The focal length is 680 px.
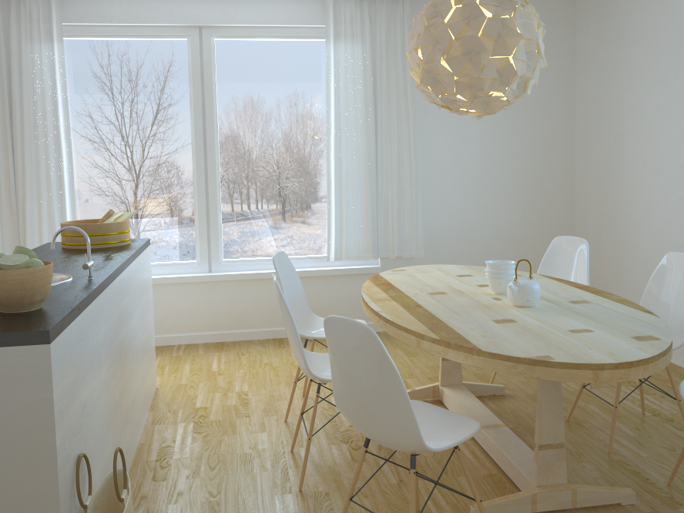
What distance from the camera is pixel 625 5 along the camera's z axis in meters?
4.86

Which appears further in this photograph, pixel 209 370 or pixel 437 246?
pixel 437 246

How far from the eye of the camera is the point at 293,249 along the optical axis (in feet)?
18.2

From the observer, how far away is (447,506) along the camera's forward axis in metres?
2.81

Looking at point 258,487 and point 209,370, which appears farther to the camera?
point 209,370

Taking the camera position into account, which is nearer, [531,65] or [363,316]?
[531,65]

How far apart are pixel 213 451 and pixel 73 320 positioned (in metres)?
1.43

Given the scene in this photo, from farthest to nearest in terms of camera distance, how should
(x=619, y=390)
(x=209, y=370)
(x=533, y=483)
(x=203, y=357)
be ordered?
(x=203, y=357)
(x=209, y=370)
(x=619, y=390)
(x=533, y=483)

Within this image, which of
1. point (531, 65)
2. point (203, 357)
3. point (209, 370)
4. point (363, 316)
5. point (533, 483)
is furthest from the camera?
point (363, 316)

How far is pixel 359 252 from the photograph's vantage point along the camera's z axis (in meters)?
5.40

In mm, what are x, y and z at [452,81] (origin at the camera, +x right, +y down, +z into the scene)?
(484, -767, 2946)

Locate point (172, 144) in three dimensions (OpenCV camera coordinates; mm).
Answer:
(-1323, -873, 5271)

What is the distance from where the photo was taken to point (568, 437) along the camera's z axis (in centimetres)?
345

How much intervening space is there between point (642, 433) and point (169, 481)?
91.2 inches

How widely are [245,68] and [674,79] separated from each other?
308 centimetres

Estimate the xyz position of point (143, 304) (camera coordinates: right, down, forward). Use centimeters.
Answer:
(-112, 27, 386)

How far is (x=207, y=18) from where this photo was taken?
16.7ft

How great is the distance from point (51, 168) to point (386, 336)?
284cm

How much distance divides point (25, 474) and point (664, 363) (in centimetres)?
205

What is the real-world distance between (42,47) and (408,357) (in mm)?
3460

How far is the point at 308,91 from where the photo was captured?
5.38 meters

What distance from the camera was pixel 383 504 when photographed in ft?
9.32

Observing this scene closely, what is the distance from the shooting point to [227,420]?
3.79m
